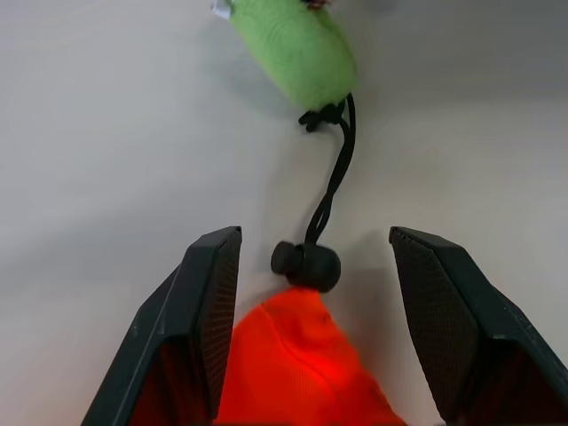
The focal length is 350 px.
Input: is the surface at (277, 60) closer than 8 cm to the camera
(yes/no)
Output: no
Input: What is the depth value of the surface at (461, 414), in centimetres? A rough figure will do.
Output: 7 cm
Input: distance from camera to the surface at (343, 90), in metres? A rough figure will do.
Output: 0.12 m
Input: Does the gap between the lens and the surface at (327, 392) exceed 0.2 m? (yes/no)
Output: no
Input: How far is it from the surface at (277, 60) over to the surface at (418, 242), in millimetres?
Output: 79 mm
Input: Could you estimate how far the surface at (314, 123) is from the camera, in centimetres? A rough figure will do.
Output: 14 cm
